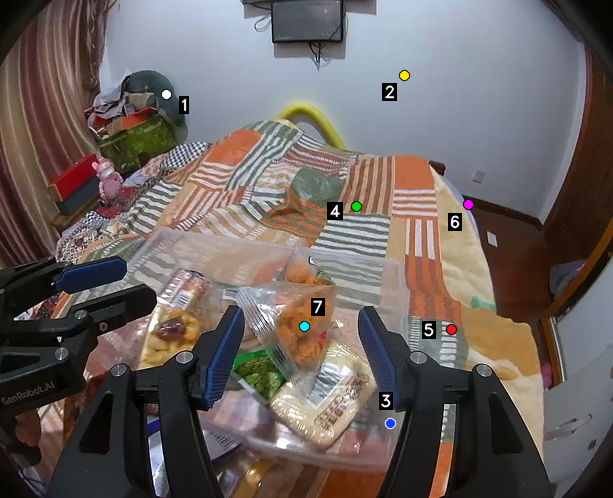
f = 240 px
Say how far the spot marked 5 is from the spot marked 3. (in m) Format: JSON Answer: {"estimate_m": 0.111}
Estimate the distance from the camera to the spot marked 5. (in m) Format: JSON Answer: {"estimate_m": 0.195}
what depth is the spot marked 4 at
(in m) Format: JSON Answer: {"estimate_m": 0.500}
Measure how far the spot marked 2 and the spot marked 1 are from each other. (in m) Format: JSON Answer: {"estimate_m": 1.533}
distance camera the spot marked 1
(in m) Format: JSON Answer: {"estimate_m": 1.152}
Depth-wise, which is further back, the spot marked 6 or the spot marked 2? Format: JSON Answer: {"estimate": "spot marked 6"}
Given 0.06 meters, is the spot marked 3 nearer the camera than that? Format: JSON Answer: {"estimate": false}
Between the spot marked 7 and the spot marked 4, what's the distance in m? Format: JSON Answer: {"estimate_m": 0.402}
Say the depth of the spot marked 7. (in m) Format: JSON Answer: {"estimate_m": 0.149}
